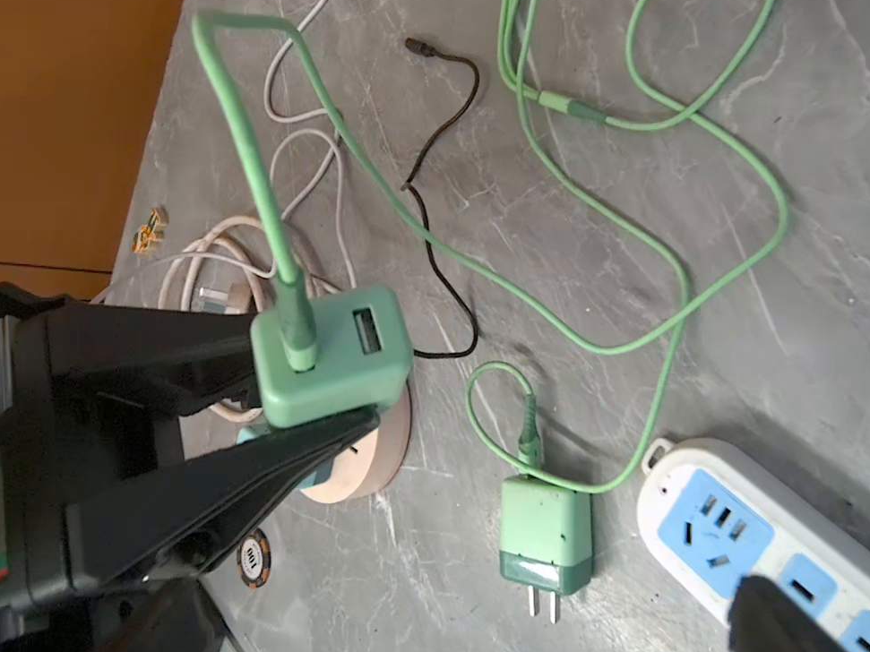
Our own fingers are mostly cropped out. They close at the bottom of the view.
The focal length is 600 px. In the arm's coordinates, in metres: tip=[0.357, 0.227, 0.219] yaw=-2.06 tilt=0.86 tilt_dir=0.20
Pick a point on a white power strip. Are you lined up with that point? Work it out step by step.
White power strip: pixel (727, 524)
Spot straight below the gripper: (745, 467)
Error right in the picture ≈ -0.008 m
Error up in the picture ≈ -0.020 m
Picture right, in the arm's axes = (cos(yaw), sin(yaw)) = (cos(-2.06), sin(-2.06)) = (-0.470, -0.883)
Picture up, in the arm's axes = (-sin(yaw), cos(yaw)) = (0.883, -0.470)
Move = error right × picture right + error up × picture up = -0.008 × (-0.470, -0.883) + (-0.020) × (0.883, -0.470) = (-0.014, 0.016) m
Goal = tip + move = (0.357, 0.227) + (-0.014, 0.016) = (0.343, 0.243) m
Distance to move = √((-0.014)² + 0.016²) = 0.021 m
Lined up (within 0.02 m)? 0.021 ≥ 0.02, so no
